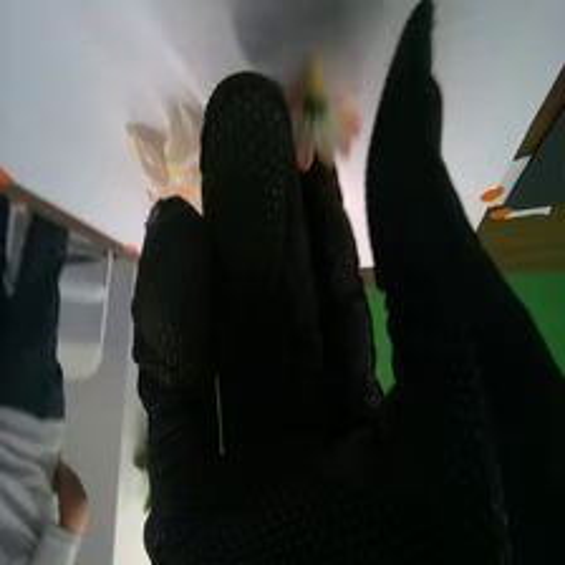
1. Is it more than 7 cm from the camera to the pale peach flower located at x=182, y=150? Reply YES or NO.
YES
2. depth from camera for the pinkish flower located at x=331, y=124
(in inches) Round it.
6 in
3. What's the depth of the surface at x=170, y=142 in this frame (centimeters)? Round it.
13 cm
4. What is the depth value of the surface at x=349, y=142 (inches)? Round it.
6 in
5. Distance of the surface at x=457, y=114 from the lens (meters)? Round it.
0.13 m
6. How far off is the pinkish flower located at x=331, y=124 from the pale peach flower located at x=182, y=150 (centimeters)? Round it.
7 cm
